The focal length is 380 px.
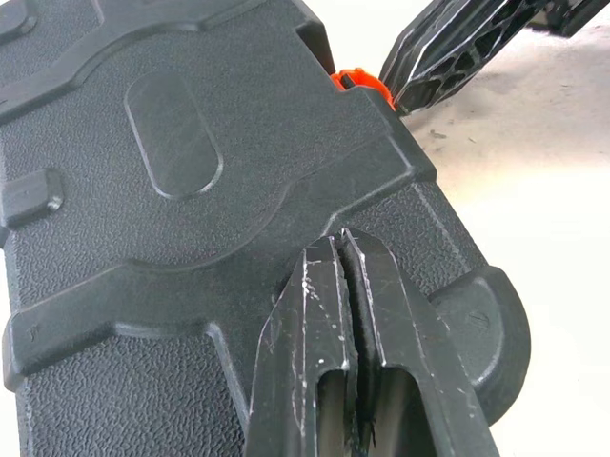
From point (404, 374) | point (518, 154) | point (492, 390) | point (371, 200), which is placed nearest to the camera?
point (404, 374)

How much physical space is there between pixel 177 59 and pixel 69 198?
0.211ft

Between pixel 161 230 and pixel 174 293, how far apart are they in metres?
0.024

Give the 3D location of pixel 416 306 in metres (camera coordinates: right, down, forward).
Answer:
(0.020, 0.014, 0.069)

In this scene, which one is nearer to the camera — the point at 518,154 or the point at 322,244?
the point at 322,244

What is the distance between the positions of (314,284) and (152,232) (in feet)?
0.227

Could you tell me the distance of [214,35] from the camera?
13.7cm

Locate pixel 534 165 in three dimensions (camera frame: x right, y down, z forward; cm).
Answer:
(9.4, -2.7, 15.4)

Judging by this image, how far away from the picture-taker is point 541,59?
17.7cm

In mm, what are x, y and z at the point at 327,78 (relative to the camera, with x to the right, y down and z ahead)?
(7, -54, 133)

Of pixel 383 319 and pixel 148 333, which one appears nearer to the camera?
pixel 383 319

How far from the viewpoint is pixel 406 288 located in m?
0.075

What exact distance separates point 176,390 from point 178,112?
0.097 metres

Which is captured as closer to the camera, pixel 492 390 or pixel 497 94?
pixel 492 390

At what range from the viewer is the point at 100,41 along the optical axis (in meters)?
0.161

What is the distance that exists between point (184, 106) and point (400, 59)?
8.2 cm

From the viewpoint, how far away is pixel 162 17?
14.6 cm

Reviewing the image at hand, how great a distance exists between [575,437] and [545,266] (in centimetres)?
5.6

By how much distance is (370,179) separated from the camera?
4.48 inches

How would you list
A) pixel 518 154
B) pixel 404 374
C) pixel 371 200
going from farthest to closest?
pixel 518 154 → pixel 371 200 → pixel 404 374

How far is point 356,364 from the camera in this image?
5.9 centimetres

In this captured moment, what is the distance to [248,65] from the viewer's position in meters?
0.128

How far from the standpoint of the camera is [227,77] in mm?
133
